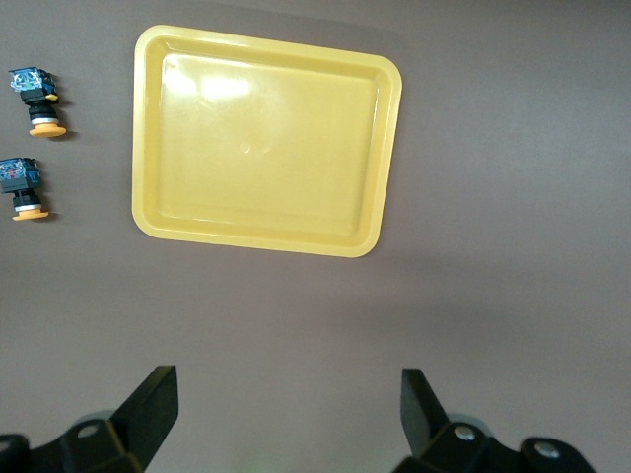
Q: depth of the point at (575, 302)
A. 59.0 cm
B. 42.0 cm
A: A. 59.0 cm
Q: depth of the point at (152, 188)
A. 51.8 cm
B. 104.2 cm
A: A. 51.8 cm
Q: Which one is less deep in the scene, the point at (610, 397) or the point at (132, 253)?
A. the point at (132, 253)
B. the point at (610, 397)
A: A. the point at (132, 253)
